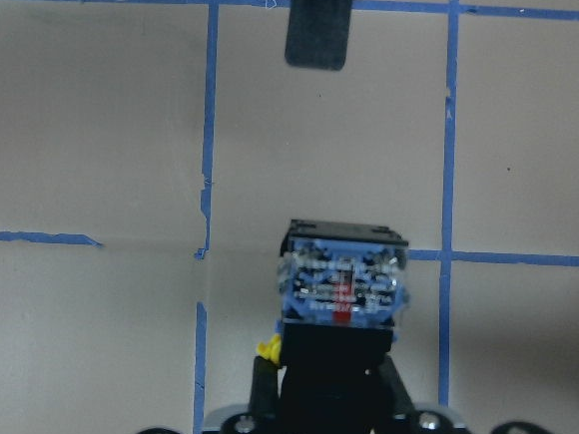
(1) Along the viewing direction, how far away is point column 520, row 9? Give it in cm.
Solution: 46.3 cm
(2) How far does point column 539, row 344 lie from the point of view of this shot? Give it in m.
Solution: 0.456 m
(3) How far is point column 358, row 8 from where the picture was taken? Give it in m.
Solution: 0.464 m
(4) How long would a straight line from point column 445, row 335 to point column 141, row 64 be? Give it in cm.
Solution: 40.5 cm
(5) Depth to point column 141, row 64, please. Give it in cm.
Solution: 46.3 cm
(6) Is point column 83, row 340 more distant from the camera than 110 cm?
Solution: nope
